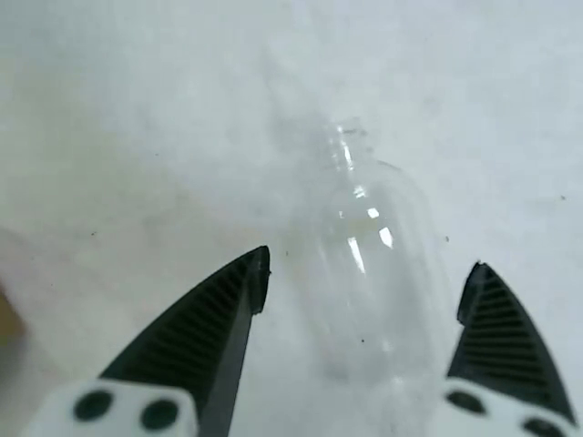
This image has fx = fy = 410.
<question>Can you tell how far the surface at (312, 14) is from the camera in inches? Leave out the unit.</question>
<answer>5.6</answer>
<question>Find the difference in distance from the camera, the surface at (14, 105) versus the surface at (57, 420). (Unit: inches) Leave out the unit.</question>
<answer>3.4</answer>
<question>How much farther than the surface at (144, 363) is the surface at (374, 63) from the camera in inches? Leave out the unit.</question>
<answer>2.3</answer>
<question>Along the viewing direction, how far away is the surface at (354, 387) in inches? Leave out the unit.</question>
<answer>7.0</answer>
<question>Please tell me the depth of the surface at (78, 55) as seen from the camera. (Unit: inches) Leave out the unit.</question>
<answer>5.9</answer>
